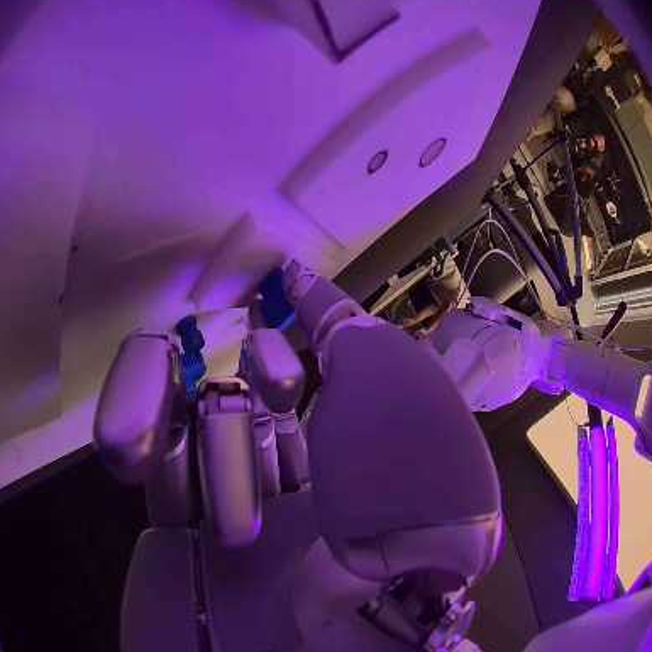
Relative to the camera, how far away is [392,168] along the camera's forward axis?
11.7cm

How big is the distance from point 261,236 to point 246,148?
3.7 cm

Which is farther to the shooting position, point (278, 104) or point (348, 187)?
point (348, 187)

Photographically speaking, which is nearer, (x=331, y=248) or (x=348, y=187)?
(x=348, y=187)

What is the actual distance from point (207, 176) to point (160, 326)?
0.076 metres

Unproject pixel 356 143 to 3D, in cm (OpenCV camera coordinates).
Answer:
(1.3, -6.1, 8.4)

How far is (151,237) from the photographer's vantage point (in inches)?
2.52

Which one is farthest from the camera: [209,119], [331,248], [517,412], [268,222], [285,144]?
[517,412]

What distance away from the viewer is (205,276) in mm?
101

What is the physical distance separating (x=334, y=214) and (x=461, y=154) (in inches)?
5.06

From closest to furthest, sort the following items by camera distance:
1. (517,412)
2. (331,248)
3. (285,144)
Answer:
(285,144) → (331,248) → (517,412)

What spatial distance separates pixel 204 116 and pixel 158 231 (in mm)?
36

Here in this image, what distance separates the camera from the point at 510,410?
206.3cm

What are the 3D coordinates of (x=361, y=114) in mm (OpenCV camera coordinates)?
(15, -68, 78)

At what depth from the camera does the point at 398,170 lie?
12.3 centimetres

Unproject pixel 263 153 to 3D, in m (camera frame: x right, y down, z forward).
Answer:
(-0.021, -0.049, 0.071)

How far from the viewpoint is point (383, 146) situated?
0.095 m

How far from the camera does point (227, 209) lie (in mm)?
81

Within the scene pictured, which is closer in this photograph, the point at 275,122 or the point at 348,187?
the point at 275,122

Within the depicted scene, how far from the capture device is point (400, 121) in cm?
8.5

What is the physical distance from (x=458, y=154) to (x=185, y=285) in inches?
8.06

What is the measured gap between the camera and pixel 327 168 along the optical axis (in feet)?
0.291

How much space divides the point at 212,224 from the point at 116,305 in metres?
0.049
